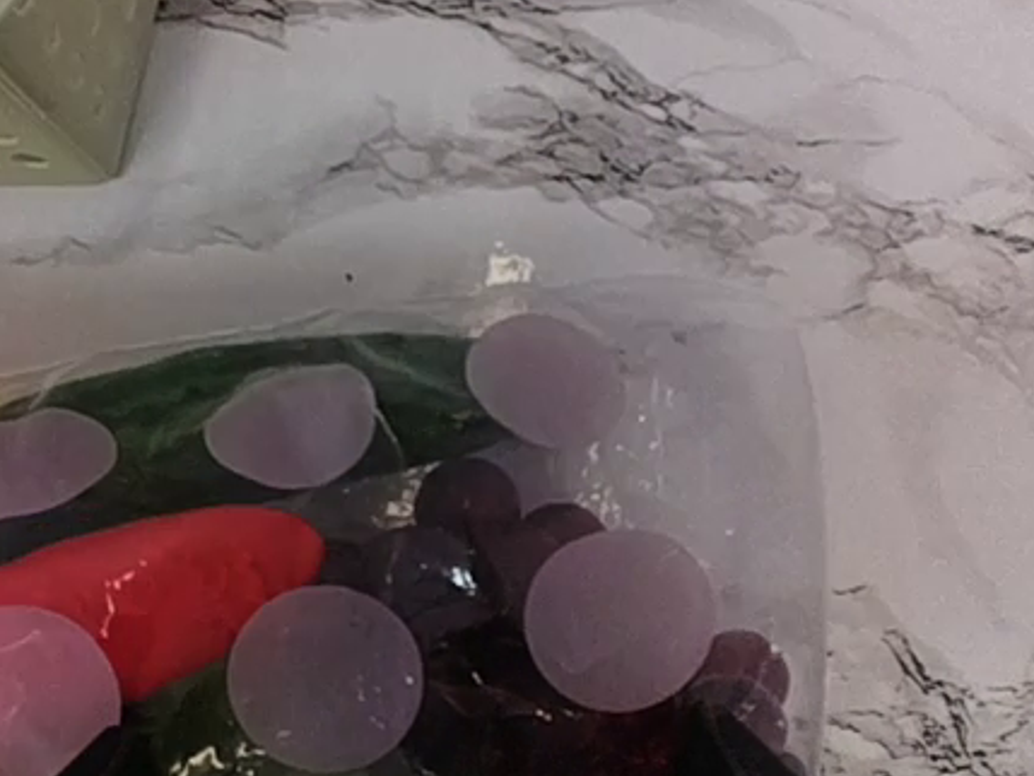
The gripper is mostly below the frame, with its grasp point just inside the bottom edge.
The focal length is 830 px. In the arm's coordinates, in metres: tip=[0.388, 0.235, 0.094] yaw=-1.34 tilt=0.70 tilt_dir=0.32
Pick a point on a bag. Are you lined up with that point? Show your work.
Bag: pixel (413, 572)
Going straight down, the gripper lands at: (418, 757)
Gap right in the picture ≈ -0.002 m
Gap up in the picture ≈ 0.024 m
Picture right, in the arm's axes = (cos(yaw), sin(yaw)) = (cos(-1.34), sin(-1.34)) = (0.229, -0.973)
Picture up, in the arm's axes = (-sin(yaw), cos(yaw)) = (0.973, 0.229)
Move = gap right * picture right + gap up * picture up = -0.002 * (0.229, -0.973) + 0.024 * (0.973, 0.229) = (0.023, 0.007) m
New position = tip + move = (0.388, 0.235) + (0.023, 0.007) = (0.411, 0.242) m
Length of the move = sqrt(0.023^2 + 0.007^2) = 0.024 m
Lined up (within 0.02 m)? 0.024 >= 0.02, so no
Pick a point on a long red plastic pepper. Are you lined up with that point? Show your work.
Long red plastic pepper: pixel (167, 589)
Going straight down, the gripper lands at: (418, 757)
Gap right in the picture ≈ -0.033 m
Gap up in the picture ≈ 0.022 m
Picture right, in the arm's axes = (cos(yaw), sin(yaw)) = (cos(-1.34), sin(-1.34)) = (0.229, -0.973)
Picture up, in the arm's axes = (-sin(yaw), cos(yaw)) = (0.973, 0.229)
Move = gap right * picture right + gap up * picture up = -0.033 * (0.229, -0.973) + 0.022 * (0.973, 0.229) = (0.014, 0.037) m
New position = tip + move = (0.388, 0.235) + (0.014, 0.037) = (0.402, 0.272) m
Length of the move = sqrt(0.014^2 + 0.037^2) = 0.040 m
Lined up (within 0.02 m)? 0.040 >= 0.02, so no
